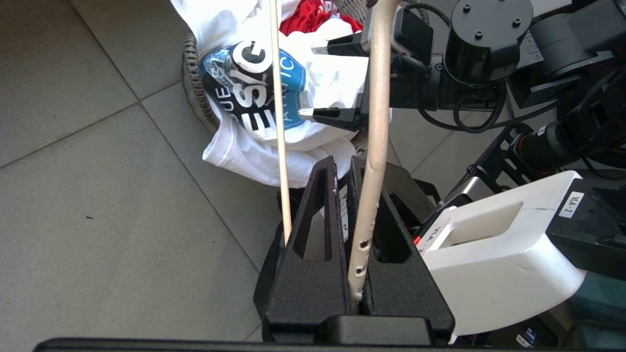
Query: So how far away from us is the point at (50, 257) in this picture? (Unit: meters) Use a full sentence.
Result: The point at (50, 257) sits 0.565 meters from the camera.
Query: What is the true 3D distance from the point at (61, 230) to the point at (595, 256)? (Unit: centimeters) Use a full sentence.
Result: The Euclidean distance from the point at (61, 230) to the point at (595, 256) measures 76.2 centimeters.
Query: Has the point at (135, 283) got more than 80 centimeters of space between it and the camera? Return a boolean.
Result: False
